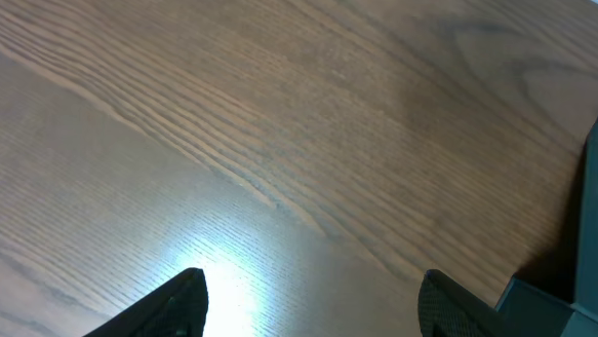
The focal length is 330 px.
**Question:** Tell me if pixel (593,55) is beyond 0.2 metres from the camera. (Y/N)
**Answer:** Y.

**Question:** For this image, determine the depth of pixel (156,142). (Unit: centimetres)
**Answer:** 36.0 centimetres.

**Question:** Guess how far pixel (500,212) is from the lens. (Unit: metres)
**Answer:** 0.337 metres.

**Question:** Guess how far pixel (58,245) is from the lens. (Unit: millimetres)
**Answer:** 363 millimetres.

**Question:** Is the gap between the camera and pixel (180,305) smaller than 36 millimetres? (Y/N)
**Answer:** N.

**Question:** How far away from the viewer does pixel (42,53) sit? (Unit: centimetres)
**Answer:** 37.1 centimetres.

